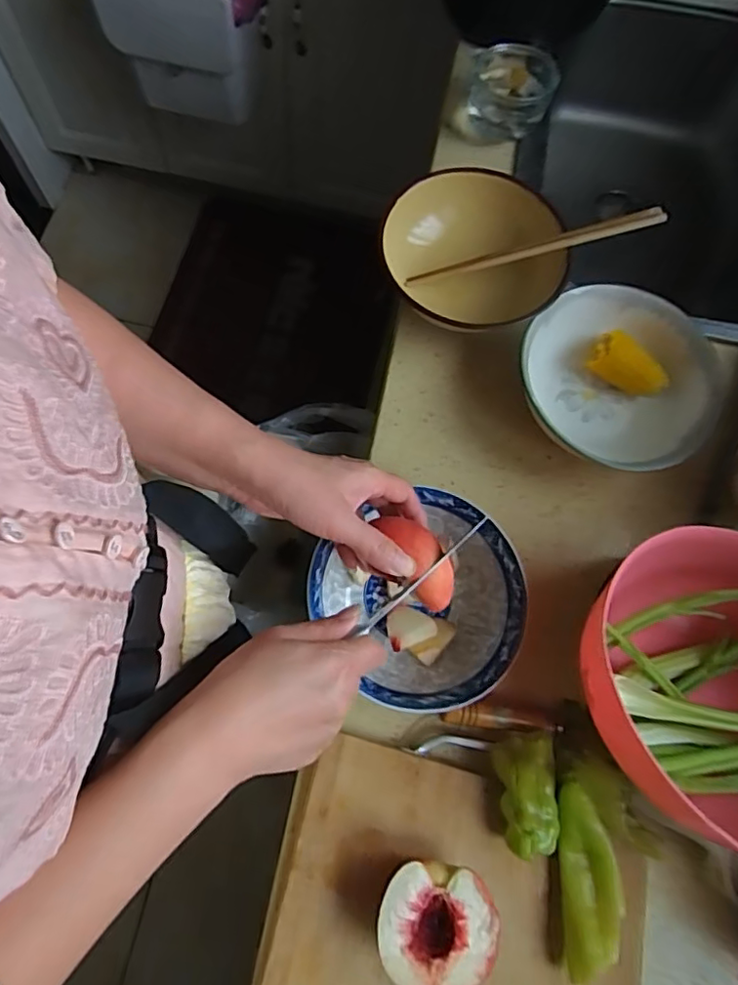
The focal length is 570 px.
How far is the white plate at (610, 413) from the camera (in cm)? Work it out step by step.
Endpoints: (521, 378), (720, 378)
Physical span: about 18.8 cm
Apparent span = 720 - 521 = 199 px
Distance = focal length * physical span / apparent span = 570 * 18.8 / 199 = 53.8 cm
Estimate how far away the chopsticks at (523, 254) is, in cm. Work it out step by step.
Endpoints: (406, 283), (667, 212)
Physical span: about 26.3 cm
Apparent span = sqrt((667 - 406)^2 + (283 - 212)^2) = 270 px
Distance = focal length * physical span / apparent span = 570 * 26.3 / 270 = 55.5 cm
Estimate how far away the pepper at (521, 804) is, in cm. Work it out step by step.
Endpoints: (518, 734), (532, 859)
Physical span: about 9.4 cm
Apparent span = sqrt((532 - 518)^2 + (859 - 734)^2) = 126 px
Distance = focal length * physical span / apparent span = 570 * 9.4 / 126 = 42.5 cm
